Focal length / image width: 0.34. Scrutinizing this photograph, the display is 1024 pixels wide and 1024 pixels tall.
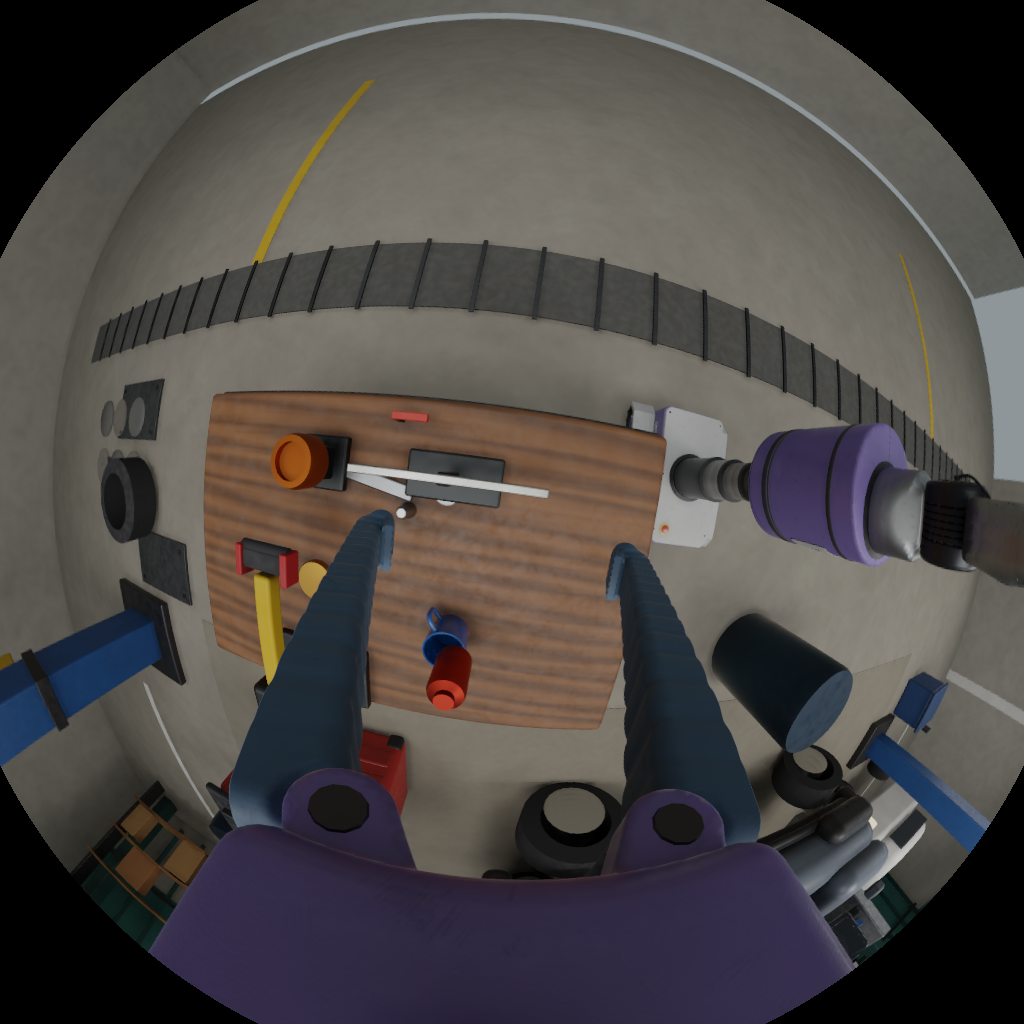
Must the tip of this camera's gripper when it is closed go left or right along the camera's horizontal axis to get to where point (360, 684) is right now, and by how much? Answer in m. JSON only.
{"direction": "left", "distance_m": 0.040}

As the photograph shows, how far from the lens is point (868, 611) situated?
167.3 centimetres

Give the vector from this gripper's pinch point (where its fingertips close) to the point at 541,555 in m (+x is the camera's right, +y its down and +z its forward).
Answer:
(0.071, 0.056, 0.423)

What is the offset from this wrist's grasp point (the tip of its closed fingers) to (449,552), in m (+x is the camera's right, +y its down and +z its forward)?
(-0.124, 0.050, 0.420)

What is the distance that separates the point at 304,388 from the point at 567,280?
4.630 ft

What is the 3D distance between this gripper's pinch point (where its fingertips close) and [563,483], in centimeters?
43.2

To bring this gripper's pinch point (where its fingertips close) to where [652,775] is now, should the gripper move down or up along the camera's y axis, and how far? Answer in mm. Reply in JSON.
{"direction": "down", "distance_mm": 22}

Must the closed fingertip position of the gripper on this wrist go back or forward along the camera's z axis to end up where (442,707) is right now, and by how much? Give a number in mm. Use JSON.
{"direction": "forward", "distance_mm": 204}

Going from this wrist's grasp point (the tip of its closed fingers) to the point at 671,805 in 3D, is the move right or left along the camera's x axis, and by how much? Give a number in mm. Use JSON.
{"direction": "right", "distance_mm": 35}

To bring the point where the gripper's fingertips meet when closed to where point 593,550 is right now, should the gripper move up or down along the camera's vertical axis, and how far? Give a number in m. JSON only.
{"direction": "down", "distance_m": 0.047}

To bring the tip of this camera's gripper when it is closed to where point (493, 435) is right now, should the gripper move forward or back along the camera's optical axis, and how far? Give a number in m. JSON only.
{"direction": "forward", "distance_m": 0.392}

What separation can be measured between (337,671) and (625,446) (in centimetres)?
71.0

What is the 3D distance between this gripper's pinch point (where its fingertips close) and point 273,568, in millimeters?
446

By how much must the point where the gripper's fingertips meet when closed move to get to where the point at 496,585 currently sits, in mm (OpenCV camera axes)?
(-25, 122, 430)

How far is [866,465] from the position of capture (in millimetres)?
383

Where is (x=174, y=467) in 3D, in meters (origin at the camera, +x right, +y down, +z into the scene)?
(-2.223, -0.293, 1.477)

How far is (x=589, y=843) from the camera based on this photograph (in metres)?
1.396

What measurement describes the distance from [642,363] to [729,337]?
591 mm

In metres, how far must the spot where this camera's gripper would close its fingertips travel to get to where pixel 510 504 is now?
0.413

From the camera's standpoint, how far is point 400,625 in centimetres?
74.1
